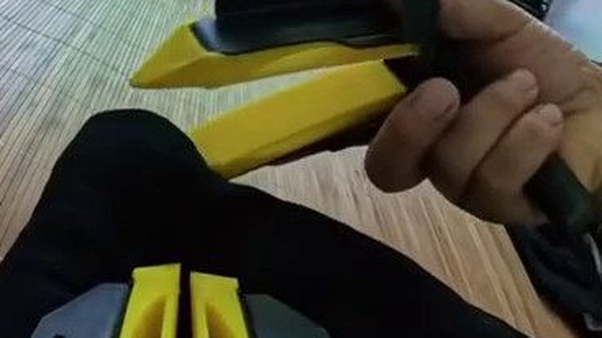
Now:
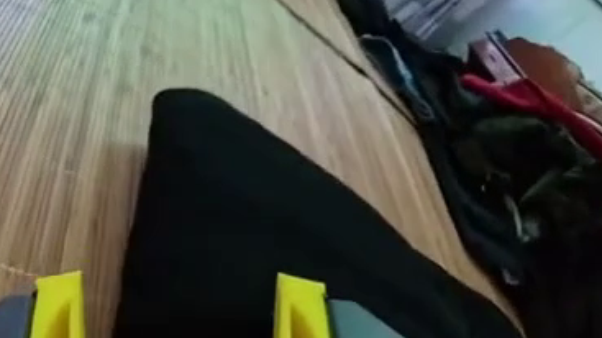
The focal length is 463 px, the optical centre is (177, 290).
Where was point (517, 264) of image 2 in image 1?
[600, 307]
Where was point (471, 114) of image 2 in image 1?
hidden
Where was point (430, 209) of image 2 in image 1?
[494, 250]
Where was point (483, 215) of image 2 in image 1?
[556, 253]
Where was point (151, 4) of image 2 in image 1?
[122, 29]
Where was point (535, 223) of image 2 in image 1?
out of view
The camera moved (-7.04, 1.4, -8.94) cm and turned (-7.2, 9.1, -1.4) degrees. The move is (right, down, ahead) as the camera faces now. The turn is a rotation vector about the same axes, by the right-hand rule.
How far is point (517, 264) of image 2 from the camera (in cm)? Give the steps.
In image 1: (600, 307)
Lens distortion: too large to triangulate
Depth by eye ≈ 75.6 cm
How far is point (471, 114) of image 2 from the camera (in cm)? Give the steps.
In image 1: hidden, so can't triangulate
Depth by eye ≈ 86.3 cm
